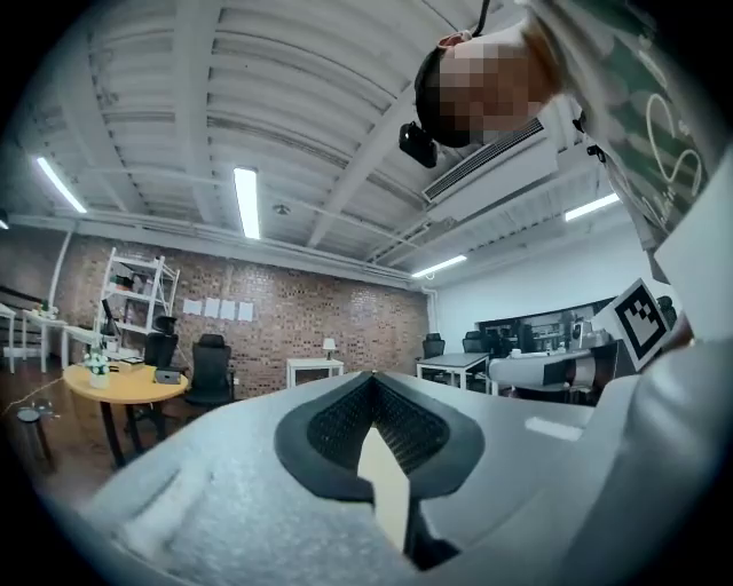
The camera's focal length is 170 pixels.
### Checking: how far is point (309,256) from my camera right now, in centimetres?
279.4

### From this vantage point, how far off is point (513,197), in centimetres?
154.3

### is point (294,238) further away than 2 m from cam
yep

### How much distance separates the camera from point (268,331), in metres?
2.519

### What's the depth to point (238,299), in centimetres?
237.0

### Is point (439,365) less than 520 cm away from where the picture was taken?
yep

